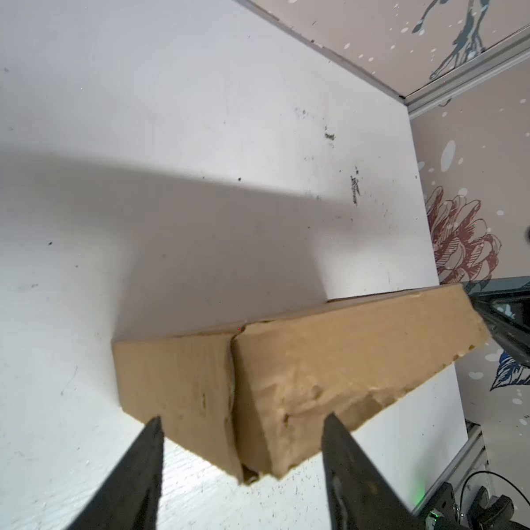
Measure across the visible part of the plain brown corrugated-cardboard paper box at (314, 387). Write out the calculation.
Physical size ≈ 21.4 cm
Edge pixels: (140, 420), (452, 361)
Apparent size = √((452 - 140)² + (420 - 361)²) = 318 px
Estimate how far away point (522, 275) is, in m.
0.605
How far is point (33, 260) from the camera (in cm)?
21.7
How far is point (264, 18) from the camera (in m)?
0.435
